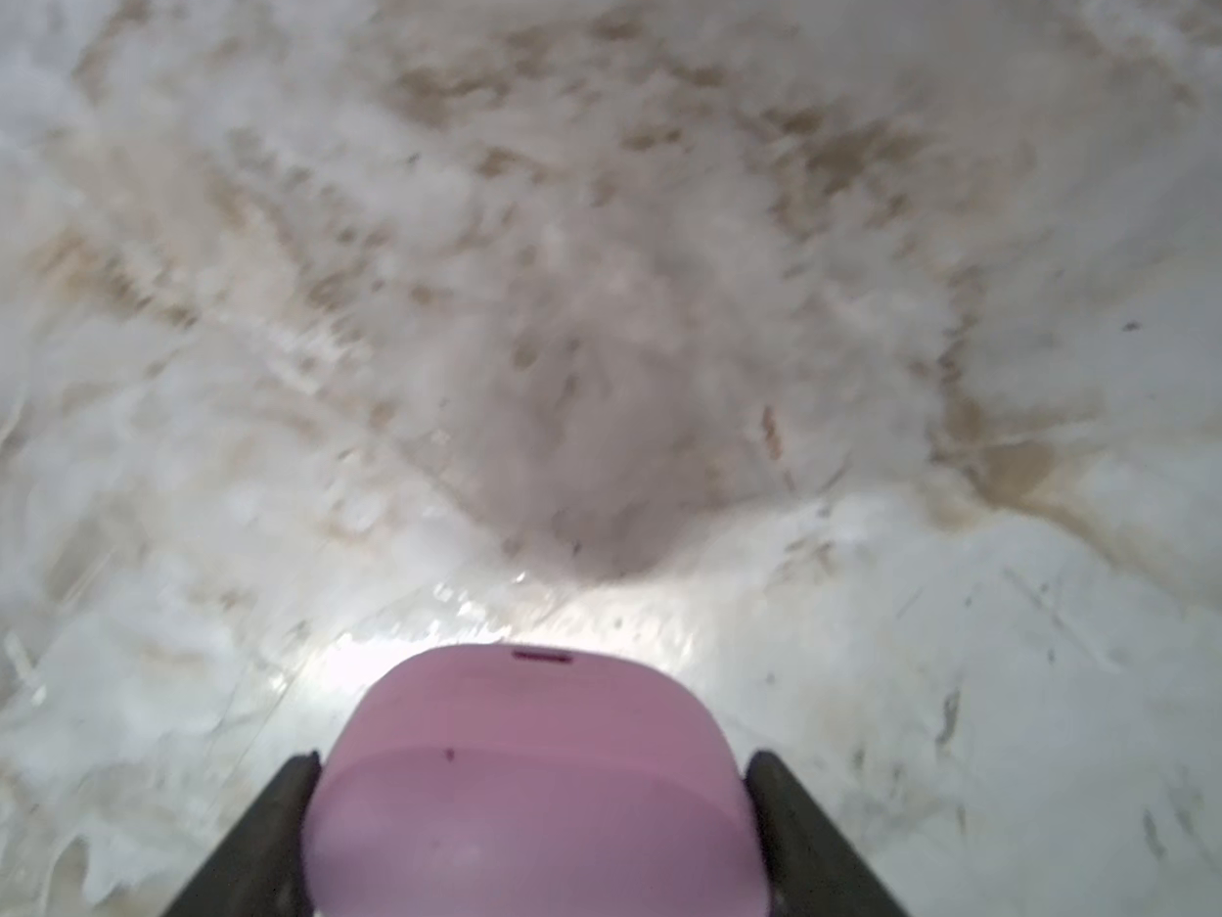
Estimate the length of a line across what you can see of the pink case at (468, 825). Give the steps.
True size ~ 5.4 cm
Edge pixels: (303, 825), (754, 825)
Apparent size = 754 - 303 = 451 px
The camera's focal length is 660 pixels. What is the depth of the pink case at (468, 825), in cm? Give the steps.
Depth = focal length * true size / apparent size = 660 * 5.4 / 451 = 7.9 cm
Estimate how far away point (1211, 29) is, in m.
0.096
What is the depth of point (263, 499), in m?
0.137
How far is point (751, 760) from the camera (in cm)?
9.1
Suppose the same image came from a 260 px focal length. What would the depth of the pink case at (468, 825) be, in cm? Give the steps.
Depth = focal length * true size / apparent size = 260 * 5.4 / 451 = 3.1 cm
